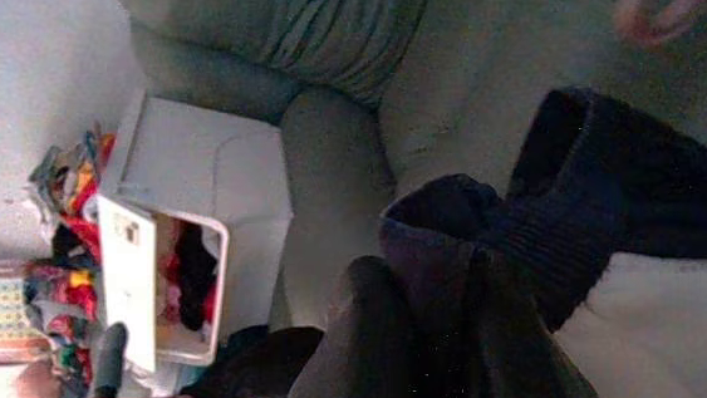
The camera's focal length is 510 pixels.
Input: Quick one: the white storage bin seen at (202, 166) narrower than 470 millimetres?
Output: yes
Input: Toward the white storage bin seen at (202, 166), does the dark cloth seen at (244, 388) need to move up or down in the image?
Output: up
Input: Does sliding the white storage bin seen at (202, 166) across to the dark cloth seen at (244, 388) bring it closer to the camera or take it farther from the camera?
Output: closer
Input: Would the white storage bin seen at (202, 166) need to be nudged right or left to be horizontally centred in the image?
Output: right
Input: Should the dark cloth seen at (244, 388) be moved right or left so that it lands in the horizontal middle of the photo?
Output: right
